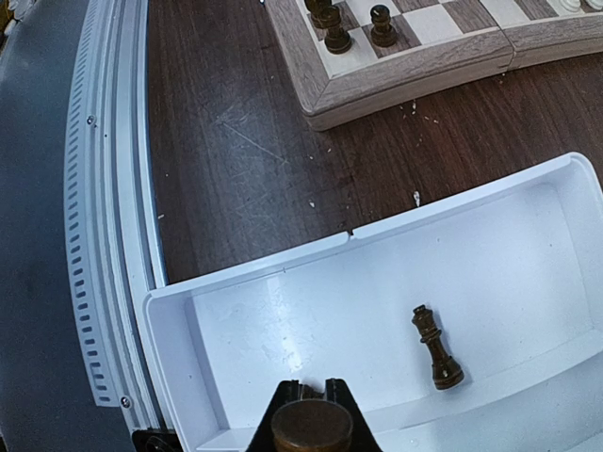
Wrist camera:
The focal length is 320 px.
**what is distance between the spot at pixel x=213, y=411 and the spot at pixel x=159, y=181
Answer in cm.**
Best guess: 17.9 cm.

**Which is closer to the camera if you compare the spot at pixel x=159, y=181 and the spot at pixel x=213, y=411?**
That would be the spot at pixel x=213, y=411.

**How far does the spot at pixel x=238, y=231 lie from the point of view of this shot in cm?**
21.0 cm from the camera.

